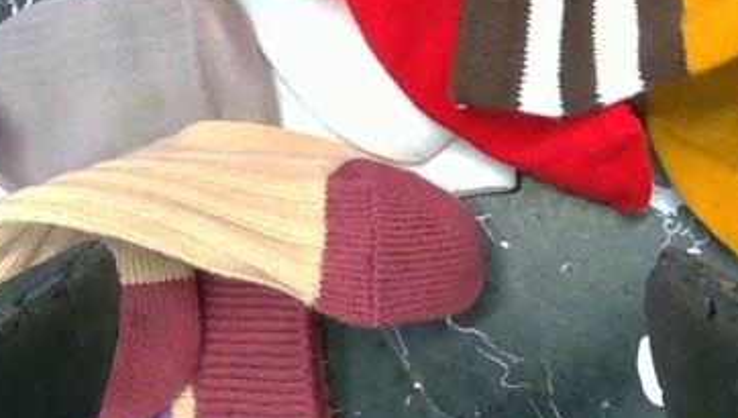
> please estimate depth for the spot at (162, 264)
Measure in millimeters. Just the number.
262
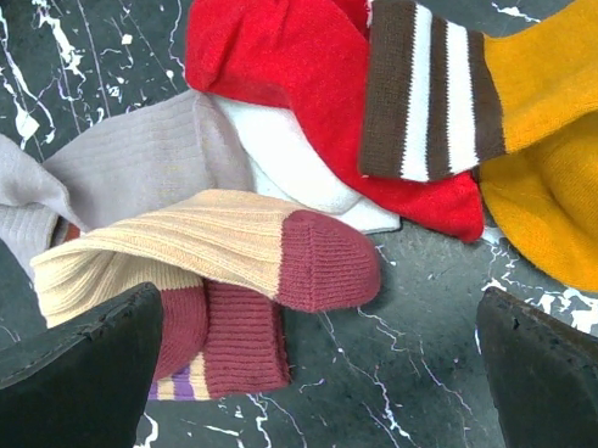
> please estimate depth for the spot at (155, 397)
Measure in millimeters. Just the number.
270
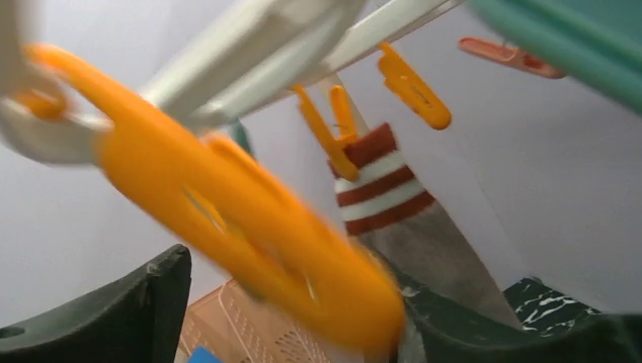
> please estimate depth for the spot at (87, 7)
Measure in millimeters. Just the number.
712
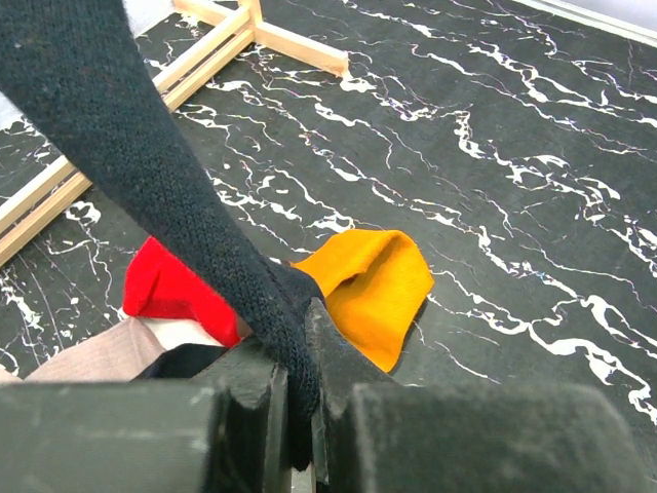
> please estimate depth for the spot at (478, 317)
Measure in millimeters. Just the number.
357
